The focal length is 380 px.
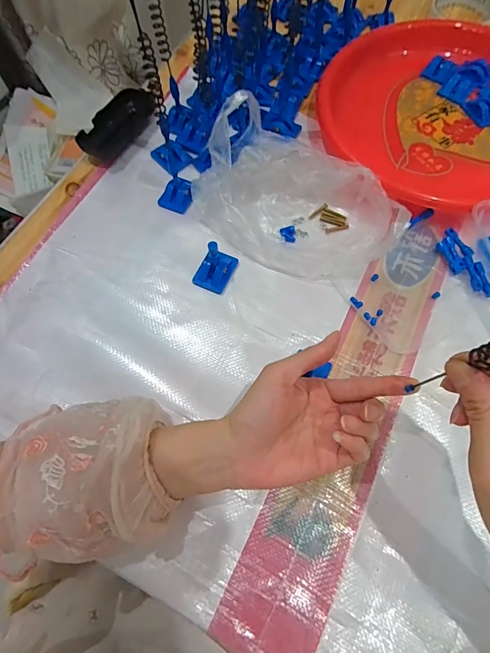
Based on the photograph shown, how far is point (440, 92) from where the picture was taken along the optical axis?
48.9cm

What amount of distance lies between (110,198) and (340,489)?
0.39 meters

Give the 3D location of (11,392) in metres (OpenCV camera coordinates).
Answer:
(-0.219, 0.062, 0.356)

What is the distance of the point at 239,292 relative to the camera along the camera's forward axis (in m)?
0.39

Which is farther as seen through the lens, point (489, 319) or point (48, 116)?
point (48, 116)

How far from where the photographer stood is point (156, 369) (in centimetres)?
36.2

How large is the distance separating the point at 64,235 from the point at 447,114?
0.49m

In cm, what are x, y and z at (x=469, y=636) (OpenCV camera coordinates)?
(16.3, 22.5, 27.6)

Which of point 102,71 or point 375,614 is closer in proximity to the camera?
point 375,614

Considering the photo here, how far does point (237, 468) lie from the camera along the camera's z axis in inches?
10.93

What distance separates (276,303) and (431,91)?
0.37 metres

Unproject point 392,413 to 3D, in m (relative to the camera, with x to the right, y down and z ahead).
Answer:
(0.130, 0.077, 0.338)

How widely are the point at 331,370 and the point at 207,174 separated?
237mm

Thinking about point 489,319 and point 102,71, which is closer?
point 489,319

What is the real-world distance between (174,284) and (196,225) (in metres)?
0.08

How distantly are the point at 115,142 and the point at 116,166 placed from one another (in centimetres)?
3.4

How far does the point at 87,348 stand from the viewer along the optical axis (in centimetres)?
36.5

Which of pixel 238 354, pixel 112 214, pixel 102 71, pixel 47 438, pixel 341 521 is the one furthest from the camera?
pixel 102 71

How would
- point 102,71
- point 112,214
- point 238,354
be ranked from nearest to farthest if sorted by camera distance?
point 238,354 → point 112,214 → point 102,71

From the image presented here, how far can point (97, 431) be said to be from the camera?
10.92 inches

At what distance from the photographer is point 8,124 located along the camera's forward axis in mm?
1040

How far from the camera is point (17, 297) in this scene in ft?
1.29

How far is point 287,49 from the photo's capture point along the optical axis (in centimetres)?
51.7
